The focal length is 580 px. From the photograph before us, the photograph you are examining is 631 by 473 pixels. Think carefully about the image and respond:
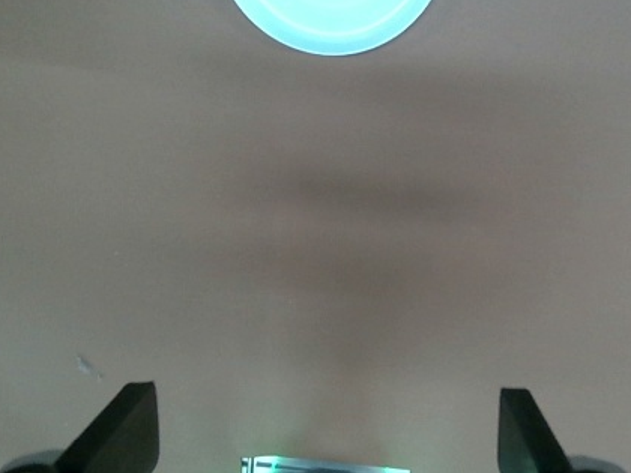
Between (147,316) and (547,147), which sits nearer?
(547,147)

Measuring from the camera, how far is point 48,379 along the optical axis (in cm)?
67.4

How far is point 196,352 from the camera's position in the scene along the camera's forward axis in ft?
2.102

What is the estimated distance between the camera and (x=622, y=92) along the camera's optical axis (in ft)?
1.561

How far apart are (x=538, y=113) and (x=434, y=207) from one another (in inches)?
5.02

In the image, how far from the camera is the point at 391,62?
1.595ft

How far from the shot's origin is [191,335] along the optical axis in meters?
0.631

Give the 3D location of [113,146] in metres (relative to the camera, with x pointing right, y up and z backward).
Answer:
(-0.184, 0.083, -0.545)

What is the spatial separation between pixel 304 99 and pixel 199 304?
24.1 centimetres

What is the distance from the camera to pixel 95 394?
677 millimetres

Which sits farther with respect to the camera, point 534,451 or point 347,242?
point 347,242

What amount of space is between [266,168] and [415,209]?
0.472 ft

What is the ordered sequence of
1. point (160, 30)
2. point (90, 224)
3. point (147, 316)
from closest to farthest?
1. point (160, 30)
2. point (90, 224)
3. point (147, 316)

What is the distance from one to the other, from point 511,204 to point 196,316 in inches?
13.25

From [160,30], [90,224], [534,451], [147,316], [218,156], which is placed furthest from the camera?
[147,316]

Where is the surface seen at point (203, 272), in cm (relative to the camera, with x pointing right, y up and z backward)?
(-11.0, -3.5, -59.6)

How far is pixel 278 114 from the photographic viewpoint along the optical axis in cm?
51.7

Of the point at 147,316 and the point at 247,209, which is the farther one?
the point at 147,316

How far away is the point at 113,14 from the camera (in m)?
0.492

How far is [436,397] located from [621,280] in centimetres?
23.2

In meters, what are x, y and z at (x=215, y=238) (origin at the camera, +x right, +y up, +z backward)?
(-0.096, -0.001, -0.577)

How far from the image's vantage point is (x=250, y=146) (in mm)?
532

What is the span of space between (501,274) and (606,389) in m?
0.192
